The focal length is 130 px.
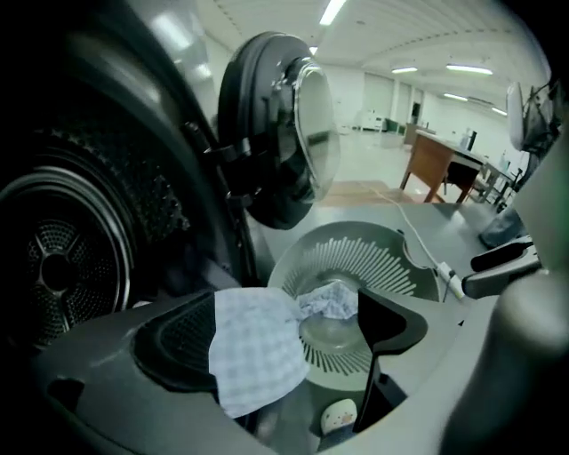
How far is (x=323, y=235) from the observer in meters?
0.333

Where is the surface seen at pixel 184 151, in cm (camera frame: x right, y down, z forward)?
(-10.0, -7.3, 10.1)

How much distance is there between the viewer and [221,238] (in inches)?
7.29

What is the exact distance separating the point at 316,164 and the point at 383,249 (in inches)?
11.28

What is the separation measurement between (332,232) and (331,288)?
0.250 m

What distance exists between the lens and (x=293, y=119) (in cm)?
15.4

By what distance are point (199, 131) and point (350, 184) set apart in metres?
1.343

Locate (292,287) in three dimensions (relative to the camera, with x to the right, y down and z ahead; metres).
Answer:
(0.017, 0.188, 0.396)

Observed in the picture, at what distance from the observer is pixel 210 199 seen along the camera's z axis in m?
0.146

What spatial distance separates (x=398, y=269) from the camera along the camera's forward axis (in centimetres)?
29.0

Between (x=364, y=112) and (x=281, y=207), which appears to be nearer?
(x=281, y=207)

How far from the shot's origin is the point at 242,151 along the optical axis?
0.490 ft

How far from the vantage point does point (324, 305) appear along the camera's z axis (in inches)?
17.19

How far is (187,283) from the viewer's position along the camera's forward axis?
178 mm

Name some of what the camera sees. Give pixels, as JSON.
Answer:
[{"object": "cloth", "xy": [259, 342]}]

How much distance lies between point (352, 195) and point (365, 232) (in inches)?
32.98

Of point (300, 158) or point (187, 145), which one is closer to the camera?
point (187, 145)

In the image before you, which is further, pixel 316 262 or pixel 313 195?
pixel 316 262
